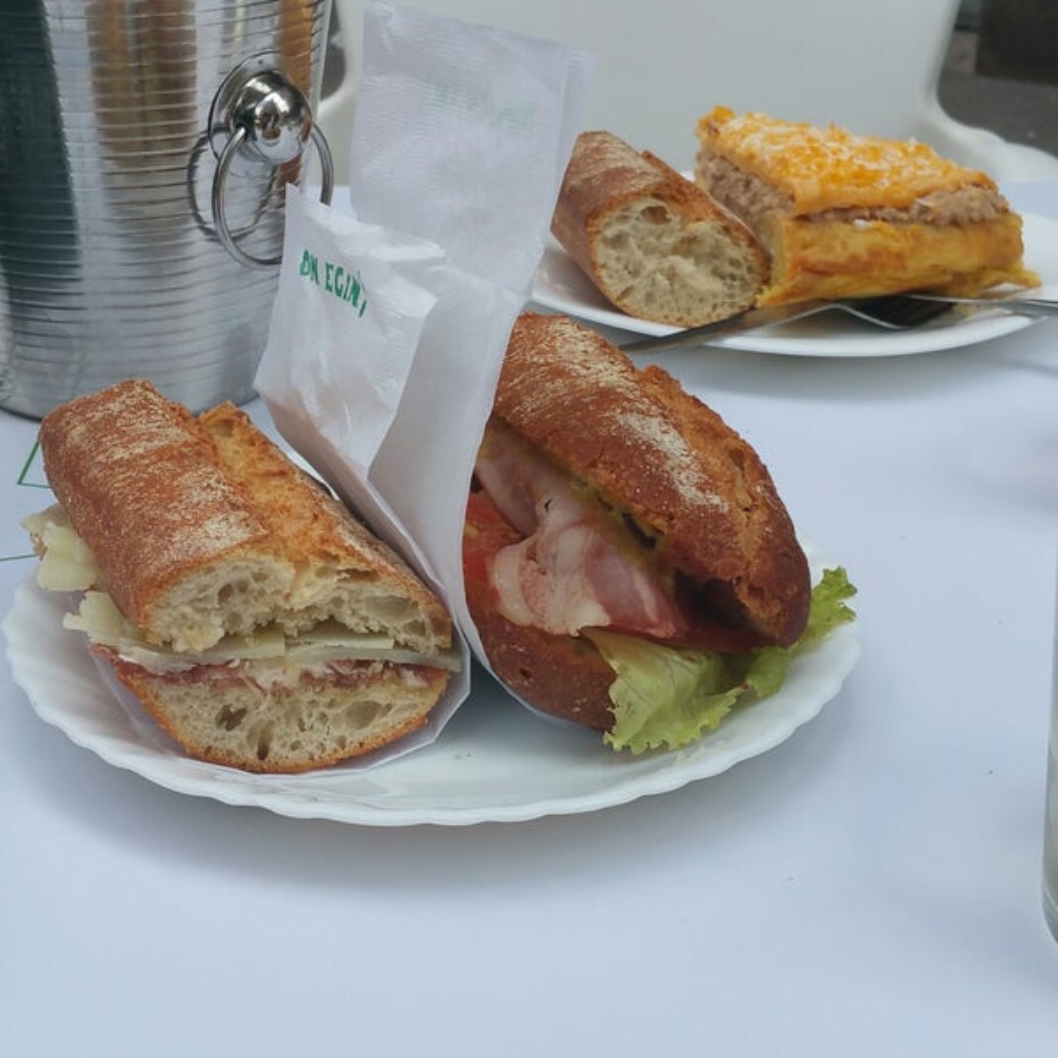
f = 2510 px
Which is closer to where the photo was taken from, the metal fork or the green lettuce? -> green lettuce
Ignore everything else; how wide is the crusty bread roll at pixel (235, 586)? I need it in millimetres. Leave out the unit. -> 68
20 mm wide hole, the bacon slice at pixel (566, 552) pass or not -> no
